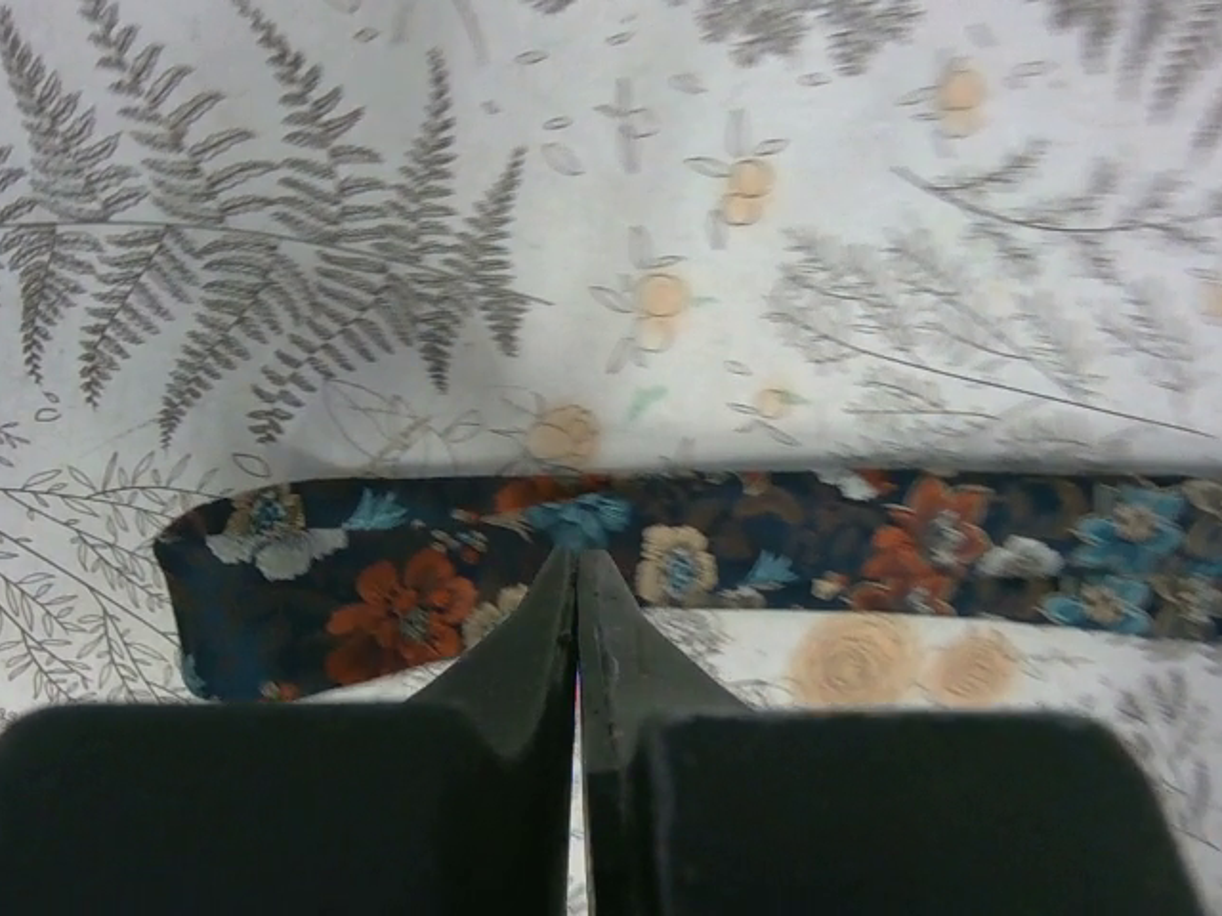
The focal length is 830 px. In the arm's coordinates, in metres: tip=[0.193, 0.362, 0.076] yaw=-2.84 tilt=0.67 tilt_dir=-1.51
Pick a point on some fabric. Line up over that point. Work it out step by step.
Fabric: pixel (344, 581)
Where the gripper would land: (539, 483)
Offset right in the picture: about -0.049 m
Offset up in the picture: about -0.019 m
Picture right, in the arm's axes = (cos(yaw), sin(yaw)) = (cos(-2.84), sin(-2.84)) = (-0.955, -0.297)
Picture up, in the arm's axes = (-sin(yaw), cos(yaw)) = (0.297, -0.955)
Move = offset right * picture right + offset up * picture up = -0.049 * (-0.955, -0.297) + (-0.019) * (0.297, -0.955) = (0.041, 0.033) m
Target = tip + move = (0.193, 0.362) + (0.041, 0.033) = (0.234, 0.395) m
Length of the move = sqrt(0.041^2 + 0.033^2) = 0.053 m
Lined up before moving (within 0.02 m)? 0.053 >= 0.02, so no
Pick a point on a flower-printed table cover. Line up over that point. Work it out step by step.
Flower-printed table cover: pixel (216, 249)
Where the gripper would land: (539, 483)
Offset right in the picture: about -0.073 m
Offset up in the picture: about 0.058 m
Picture right, in the arm's axes = (cos(yaw), sin(yaw)) = (cos(-2.84), sin(-2.84)) = (-0.955, -0.297)
Picture up, in the arm's axes = (-sin(yaw), cos(yaw)) = (0.297, -0.955)
Move = offset right * picture right + offset up * picture up = -0.073 * (-0.955, -0.297) + 0.058 * (0.297, -0.955) = (0.087, -0.034) m
Target = tip + move = (0.193, 0.362) + (0.087, -0.034) = (0.280, 0.328) m
Length of the move = sqrt(0.087^2 + (-0.034)^2) = 0.093 m
Lined up before moving (within 0.02 m)? 0.093 >= 0.02, so no
